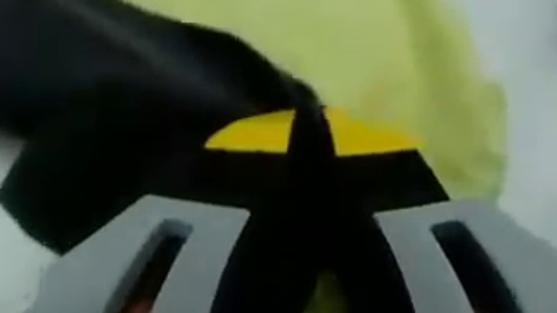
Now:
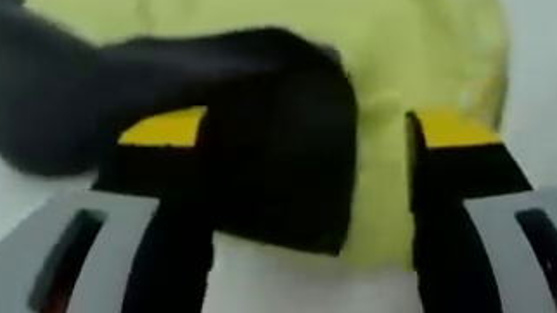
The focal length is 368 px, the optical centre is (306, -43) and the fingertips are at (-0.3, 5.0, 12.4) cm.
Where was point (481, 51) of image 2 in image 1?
[484, 153]
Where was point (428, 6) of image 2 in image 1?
[435, 81]
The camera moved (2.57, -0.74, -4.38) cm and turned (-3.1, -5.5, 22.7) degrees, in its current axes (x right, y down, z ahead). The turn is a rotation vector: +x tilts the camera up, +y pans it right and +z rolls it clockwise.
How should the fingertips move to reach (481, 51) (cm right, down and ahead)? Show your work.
Match in image 1: (484, 153)
Lens distortion: too large to triangulate
Estimated depth ≈ 16.7 cm
Right of the camera ≈ 8.8 cm
Down from the camera ≈ 4.7 cm
Offset = (right, down, depth) − fingertips = (8.8, 4.7, 16.7) − (-0.3, 5.0, 12.4) = (9.1, -0.3, 4.3) cm
Between the fingers? no
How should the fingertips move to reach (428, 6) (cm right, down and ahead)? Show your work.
Match in image 1: (435, 81)
Lens distortion: too large to triangulate
Estimated depth ≈ 20.1 cm
Right of the camera ≈ 6.9 cm
Down from the camera ≈ 2.8 cm
Offset = (right, down, depth) − fingertips = (6.9, 2.8, 20.1) − (-0.3, 5.0, 12.4) = (7.2, -2.2, 7.7) cm
Between the fingers? no
